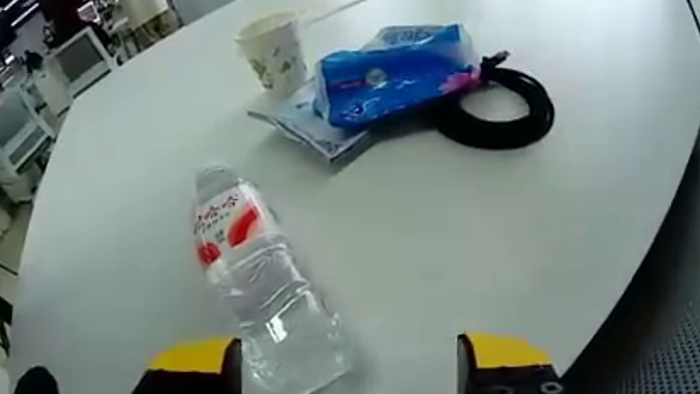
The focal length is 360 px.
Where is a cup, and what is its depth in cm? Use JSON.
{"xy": [267, 41], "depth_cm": 34.0}
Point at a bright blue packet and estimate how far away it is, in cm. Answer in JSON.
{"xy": [408, 67], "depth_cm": 30.1}
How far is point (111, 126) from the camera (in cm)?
52.8
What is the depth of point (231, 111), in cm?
40.7
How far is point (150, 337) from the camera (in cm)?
20.6
